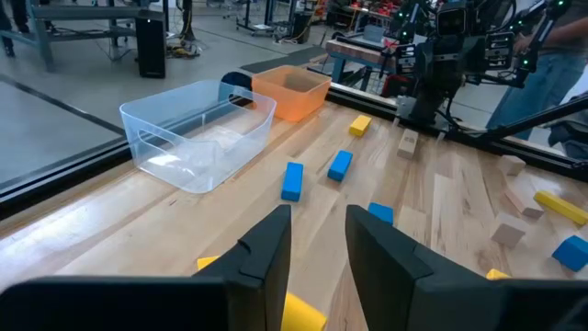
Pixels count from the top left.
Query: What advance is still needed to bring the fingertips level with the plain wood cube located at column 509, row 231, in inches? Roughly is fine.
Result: ~10in
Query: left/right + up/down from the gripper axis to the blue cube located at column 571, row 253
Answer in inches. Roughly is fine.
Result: 14in right; 7in down
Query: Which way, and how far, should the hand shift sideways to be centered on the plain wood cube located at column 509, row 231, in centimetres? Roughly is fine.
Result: 27cm right
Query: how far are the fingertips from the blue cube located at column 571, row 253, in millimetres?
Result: ~448mm
